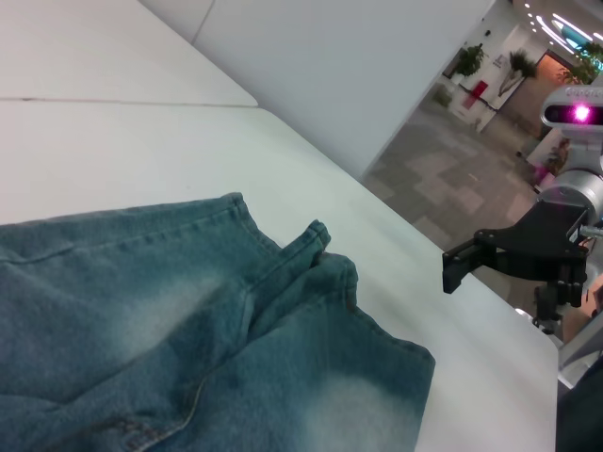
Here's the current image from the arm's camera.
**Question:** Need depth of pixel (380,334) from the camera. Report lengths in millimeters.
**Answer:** I'd say 517 millimeters.

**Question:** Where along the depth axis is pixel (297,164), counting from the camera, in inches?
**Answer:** About 31.7 inches.

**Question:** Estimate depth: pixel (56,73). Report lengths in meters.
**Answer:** It's roughly 0.603 meters from the lens.

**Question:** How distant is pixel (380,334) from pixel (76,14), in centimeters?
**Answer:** roughly 59.6 centimeters

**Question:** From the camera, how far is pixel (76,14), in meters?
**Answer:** Maybe 0.781 meters.

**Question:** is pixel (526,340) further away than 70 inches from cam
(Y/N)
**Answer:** N

